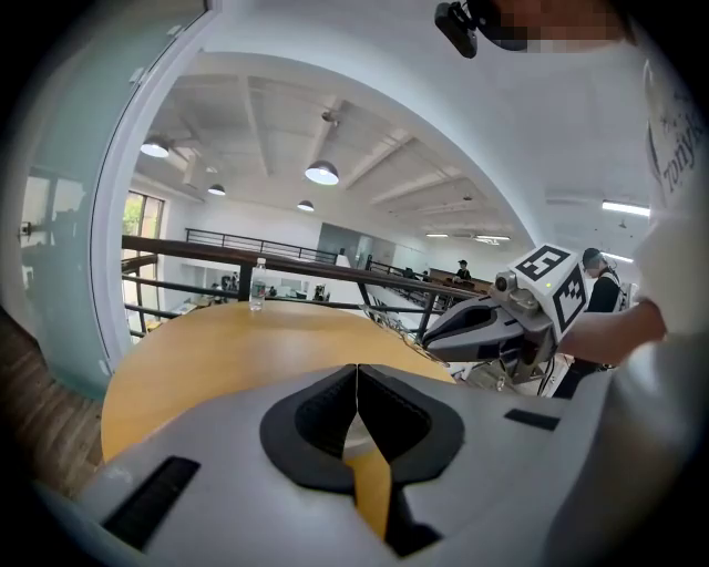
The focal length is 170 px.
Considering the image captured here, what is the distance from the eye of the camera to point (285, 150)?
450.0 centimetres

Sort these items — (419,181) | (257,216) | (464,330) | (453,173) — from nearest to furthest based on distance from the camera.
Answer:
(464,330) < (453,173) < (419,181) < (257,216)

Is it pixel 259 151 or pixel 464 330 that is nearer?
pixel 464 330

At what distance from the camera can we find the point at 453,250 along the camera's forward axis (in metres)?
8.040

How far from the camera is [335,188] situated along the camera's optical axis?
7.448 m

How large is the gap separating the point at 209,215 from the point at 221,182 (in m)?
1.610

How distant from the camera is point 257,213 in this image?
6761 mm

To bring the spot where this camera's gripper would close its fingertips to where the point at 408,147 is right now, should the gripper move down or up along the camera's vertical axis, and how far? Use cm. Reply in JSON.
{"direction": "up", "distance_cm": 346.9}

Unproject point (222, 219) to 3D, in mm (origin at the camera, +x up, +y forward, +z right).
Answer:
(2847, 6241, -6286)

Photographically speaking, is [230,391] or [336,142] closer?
[230,391]

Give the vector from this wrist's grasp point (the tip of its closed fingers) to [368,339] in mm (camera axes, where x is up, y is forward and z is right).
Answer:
(-217, 636, 41)

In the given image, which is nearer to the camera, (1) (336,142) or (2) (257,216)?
(1) (336,142)

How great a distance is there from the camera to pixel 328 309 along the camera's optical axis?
3.407 ft

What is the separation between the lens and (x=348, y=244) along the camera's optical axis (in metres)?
8.538

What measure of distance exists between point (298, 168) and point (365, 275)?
684.7 cm

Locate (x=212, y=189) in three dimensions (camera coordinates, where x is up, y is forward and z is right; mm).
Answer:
(3509, 4723, -5589)

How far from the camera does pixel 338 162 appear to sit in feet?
17.263

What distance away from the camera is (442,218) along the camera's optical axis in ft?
23.626

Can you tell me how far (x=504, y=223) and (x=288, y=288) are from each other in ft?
31.665

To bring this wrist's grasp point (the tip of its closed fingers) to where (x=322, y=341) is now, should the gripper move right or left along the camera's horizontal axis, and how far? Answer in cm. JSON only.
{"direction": "left", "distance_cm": 14.8}

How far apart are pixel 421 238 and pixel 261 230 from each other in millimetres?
8787

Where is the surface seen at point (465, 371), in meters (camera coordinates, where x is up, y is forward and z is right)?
(-1.291, 1.965, 1.535)

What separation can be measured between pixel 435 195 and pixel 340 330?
6.718 meters

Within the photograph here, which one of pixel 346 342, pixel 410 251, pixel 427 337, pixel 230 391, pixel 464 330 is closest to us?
pixel 464 330

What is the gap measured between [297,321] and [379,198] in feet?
25.523

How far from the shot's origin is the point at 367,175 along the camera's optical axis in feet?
19.103

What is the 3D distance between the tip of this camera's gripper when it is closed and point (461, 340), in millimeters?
116
